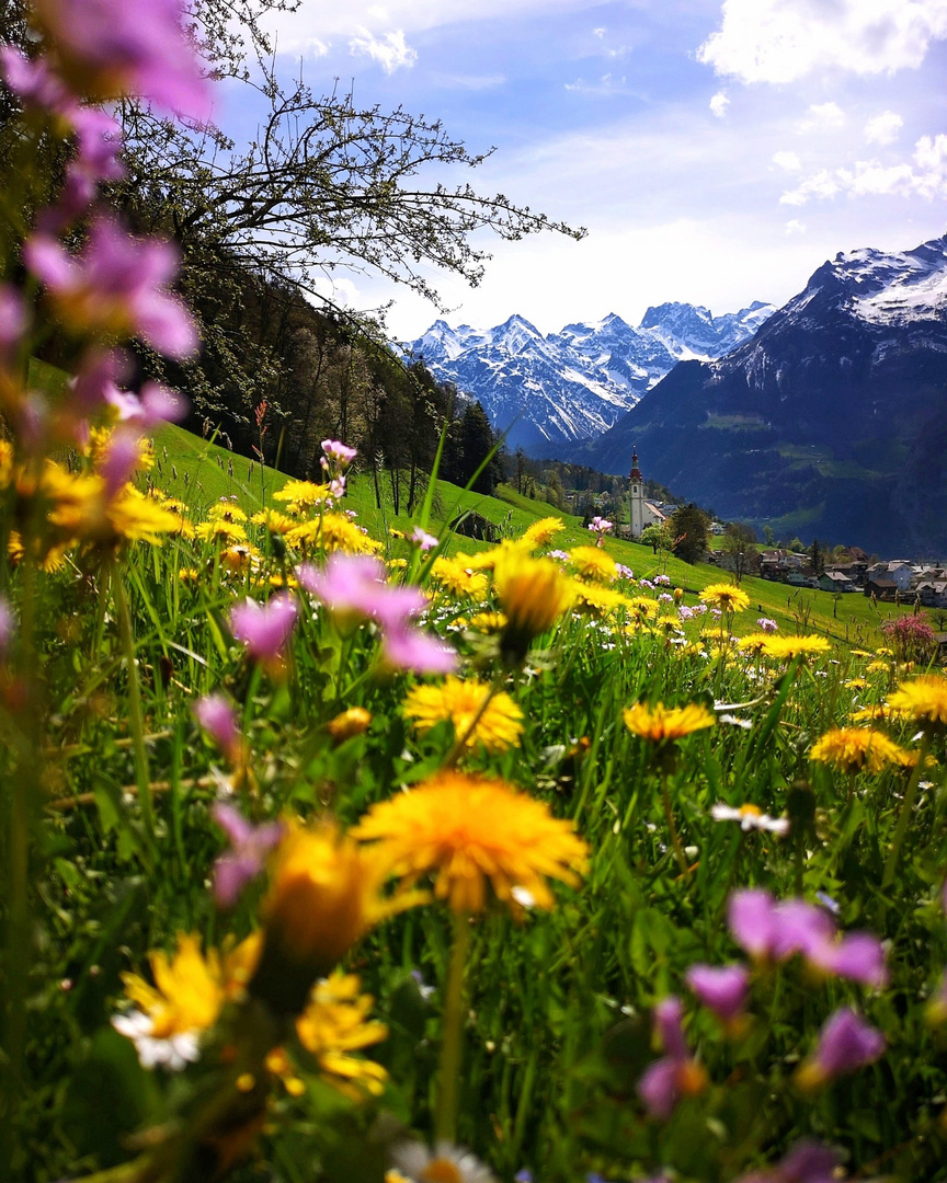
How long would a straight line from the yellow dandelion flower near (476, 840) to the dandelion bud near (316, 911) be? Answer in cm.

3 cm.

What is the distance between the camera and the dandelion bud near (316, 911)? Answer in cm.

15 cm.

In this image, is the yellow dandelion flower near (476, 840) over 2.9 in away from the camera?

Yes.

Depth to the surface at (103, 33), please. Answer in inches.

6 in.

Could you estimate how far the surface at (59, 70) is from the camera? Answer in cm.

15 cm.

